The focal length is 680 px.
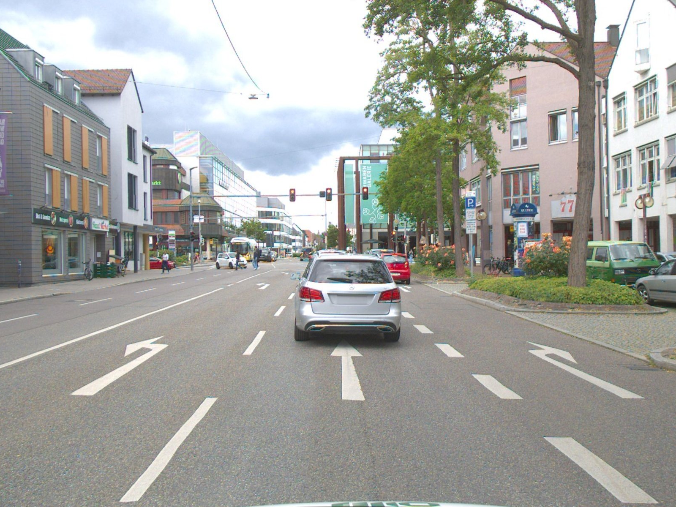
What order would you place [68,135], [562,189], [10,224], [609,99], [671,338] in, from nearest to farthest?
1. [671,338]
2. [10,224]
3. [68,135]
4. [609,99]
5. [562,189]

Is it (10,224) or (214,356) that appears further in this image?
(10,224)

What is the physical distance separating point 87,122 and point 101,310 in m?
24.0

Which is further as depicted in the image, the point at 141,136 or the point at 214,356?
the point at 141,136

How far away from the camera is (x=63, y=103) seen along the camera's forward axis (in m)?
35.4

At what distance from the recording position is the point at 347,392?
756cm

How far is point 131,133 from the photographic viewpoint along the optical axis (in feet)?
159

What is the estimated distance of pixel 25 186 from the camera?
31.6m

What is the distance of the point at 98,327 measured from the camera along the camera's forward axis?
13711mm

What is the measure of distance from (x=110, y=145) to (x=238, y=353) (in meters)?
39.0

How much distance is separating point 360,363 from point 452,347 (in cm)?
225

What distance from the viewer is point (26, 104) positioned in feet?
104

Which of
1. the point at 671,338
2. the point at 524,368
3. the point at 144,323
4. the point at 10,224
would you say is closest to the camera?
the point at 524,368

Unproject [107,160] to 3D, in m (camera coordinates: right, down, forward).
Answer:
(-14.20, -5.48, 42.28)

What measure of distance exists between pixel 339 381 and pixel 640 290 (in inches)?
537

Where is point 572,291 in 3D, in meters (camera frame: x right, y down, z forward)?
(6.29, 0.96, 18.17)

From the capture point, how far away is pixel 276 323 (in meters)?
14.7

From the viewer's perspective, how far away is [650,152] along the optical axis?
37714mm

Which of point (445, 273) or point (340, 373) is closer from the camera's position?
point (340, 373)

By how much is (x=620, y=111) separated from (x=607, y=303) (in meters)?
27.3

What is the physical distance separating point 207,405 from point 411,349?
4.64 metres

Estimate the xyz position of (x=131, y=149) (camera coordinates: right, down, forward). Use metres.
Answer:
(-14.60, -6.97, 48.40)

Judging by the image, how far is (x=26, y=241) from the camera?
104ft
